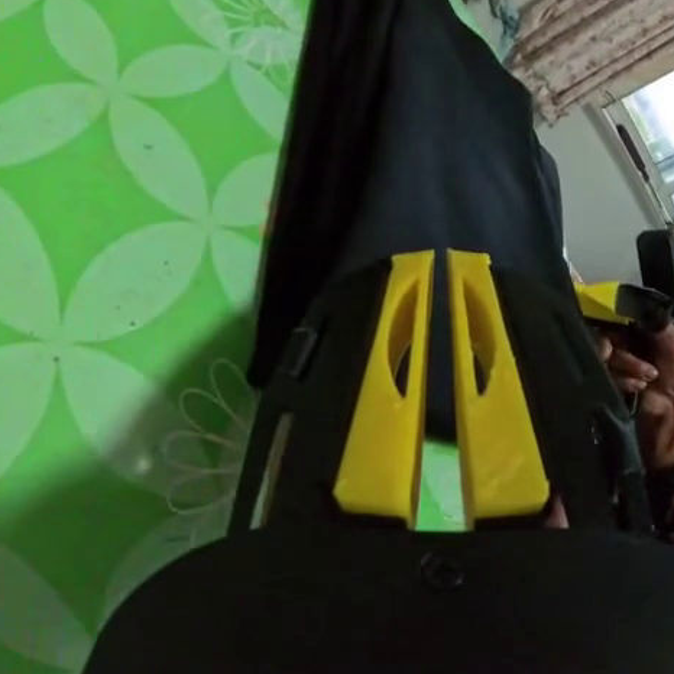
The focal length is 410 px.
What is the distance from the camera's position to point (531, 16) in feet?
3.890

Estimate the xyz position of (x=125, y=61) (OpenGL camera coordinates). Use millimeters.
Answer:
(-101, 113, -143)

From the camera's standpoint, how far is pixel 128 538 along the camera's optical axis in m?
0.115

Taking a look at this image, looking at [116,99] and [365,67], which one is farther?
[365,67]

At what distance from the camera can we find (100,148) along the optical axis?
13.4 centimetres

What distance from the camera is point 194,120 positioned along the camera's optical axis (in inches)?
6.37

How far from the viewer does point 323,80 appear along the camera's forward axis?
20.8 centimetres

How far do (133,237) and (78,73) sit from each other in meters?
0.077

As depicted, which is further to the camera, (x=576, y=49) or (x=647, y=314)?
(x=576, y=49)

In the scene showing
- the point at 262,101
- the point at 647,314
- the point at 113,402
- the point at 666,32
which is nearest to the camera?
the point at 113,402

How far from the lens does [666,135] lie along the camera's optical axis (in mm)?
1668

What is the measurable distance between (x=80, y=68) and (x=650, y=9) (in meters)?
1.871

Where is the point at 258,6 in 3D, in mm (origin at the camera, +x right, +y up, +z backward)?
(-60, 199, -199)

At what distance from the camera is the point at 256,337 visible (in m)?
0.161

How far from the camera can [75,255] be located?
124 mm

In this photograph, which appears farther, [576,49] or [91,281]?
[576,49]

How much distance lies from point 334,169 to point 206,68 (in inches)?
3.31

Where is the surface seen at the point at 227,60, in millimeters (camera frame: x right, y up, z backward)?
(-64, 139, -179)

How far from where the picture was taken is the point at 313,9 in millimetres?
233

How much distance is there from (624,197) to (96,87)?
245.2cm

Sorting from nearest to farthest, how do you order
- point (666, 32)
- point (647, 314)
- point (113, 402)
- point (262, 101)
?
point (113, 402)
point (262, 101)
point (647, 314)
point (666, 32)

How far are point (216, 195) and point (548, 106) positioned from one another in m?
1.851

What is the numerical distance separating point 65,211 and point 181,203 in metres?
0.046
